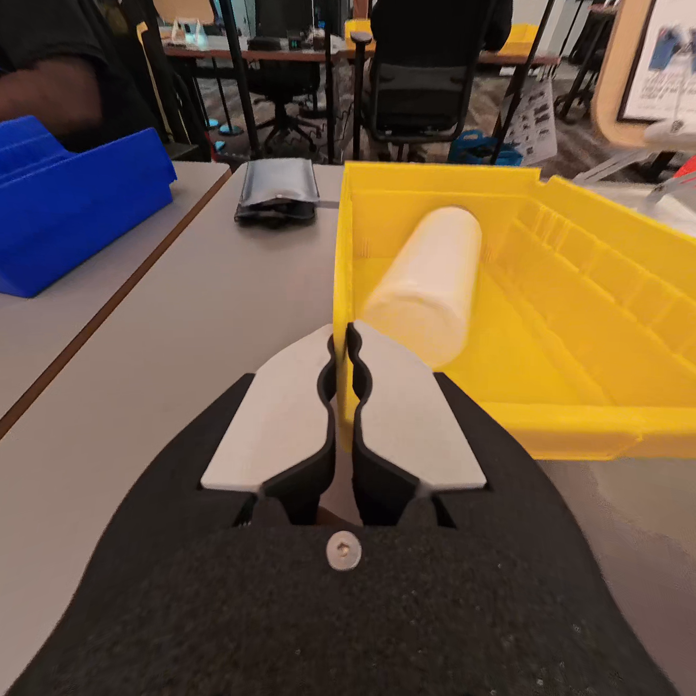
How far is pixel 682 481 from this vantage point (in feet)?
0.68

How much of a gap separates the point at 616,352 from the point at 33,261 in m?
0.56

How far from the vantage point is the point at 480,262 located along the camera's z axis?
358 millimetres

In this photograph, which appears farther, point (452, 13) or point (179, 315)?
point (452, 13)

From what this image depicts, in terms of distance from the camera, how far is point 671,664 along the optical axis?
0.15 m

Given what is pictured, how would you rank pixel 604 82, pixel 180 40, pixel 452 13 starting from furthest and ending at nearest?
pixel 180 40 > pixel 452 13 > pixel 604 82

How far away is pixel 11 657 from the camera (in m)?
0.15

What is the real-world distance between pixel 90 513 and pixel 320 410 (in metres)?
0.21

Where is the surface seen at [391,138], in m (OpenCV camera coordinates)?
(0.226, -1.084, 1.509)

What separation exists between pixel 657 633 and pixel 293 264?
402 mm

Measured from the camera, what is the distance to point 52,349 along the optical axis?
28.3 cm

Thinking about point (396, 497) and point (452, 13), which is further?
point (452, 13)

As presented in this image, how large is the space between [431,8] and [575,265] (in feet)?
5.16

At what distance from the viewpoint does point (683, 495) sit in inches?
7.87

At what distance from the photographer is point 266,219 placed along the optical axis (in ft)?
1.41

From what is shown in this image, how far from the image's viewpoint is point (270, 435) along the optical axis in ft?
0.24

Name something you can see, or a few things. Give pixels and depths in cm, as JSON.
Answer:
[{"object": "blue bin", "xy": [75, 211], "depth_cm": 34.8}, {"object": "dark pouch", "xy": [277, 192], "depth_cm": 40.7}, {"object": "white bottle", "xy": [425, 286], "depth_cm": 19.1}, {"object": "yellow bin", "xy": [565, 433], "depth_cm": 13.3}]

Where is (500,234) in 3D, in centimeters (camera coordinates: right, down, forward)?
(17.8, -13.2, 34.1)
